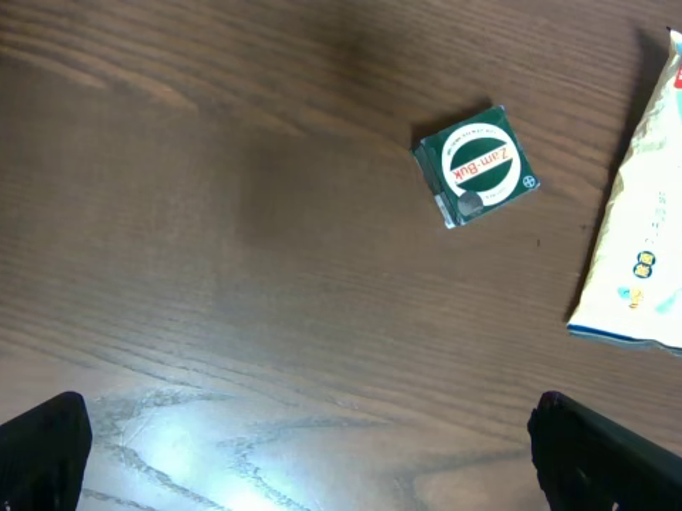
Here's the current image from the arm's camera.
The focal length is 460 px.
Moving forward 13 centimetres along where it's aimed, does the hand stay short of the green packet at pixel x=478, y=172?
Yes
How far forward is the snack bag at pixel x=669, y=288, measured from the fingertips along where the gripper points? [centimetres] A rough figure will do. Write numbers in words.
Twenty centimetres
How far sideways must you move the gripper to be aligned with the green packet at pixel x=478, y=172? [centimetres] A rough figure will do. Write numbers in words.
Right by eleven centimetres
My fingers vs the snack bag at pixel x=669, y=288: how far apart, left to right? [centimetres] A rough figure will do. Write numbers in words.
Right by twenty-five centimetres
